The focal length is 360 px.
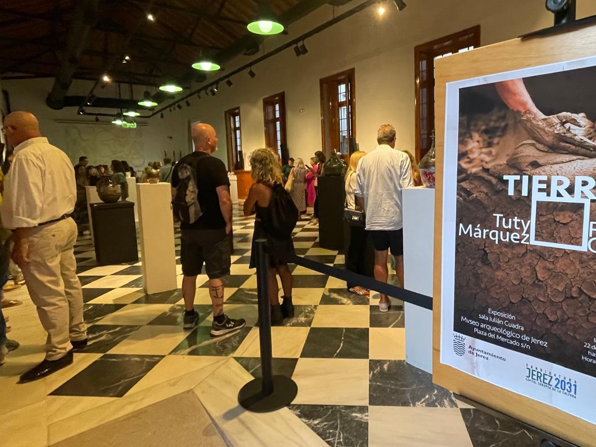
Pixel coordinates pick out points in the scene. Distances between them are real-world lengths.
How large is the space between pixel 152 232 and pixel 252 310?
1359 mm

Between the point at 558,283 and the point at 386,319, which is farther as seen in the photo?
the point at 386,319

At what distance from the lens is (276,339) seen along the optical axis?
2.75 metres

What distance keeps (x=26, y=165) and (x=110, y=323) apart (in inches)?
59.6

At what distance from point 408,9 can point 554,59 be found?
691 centimetres

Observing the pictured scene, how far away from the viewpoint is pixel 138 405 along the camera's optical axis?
2.12 meters

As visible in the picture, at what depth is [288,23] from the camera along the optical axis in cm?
810

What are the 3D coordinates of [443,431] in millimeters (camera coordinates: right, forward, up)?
(694, 1686, -964)

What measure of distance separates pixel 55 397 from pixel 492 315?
2452mm

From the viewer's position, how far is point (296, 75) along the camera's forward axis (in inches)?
383

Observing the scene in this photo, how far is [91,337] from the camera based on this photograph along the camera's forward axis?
3002 millimetres

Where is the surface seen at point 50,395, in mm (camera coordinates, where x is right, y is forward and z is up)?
(-1385, 2317, -966)

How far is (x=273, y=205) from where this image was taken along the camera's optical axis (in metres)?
2.68

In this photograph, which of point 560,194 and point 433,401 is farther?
point 433,401

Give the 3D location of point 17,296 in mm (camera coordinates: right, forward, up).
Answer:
(-2852, 4166, -727)

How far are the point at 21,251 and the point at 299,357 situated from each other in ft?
5.92

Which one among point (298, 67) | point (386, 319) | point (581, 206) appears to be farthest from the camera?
point (298, 67)

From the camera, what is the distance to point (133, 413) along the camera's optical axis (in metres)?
2.06

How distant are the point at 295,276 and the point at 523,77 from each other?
3.72 meters

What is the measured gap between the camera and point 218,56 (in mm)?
11067

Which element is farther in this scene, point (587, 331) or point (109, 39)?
point (109, 39)

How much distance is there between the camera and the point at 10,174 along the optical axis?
2.30 metres

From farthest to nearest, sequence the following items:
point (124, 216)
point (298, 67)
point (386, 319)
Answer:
point (298, 67), point (124, 216), point (386, 319)
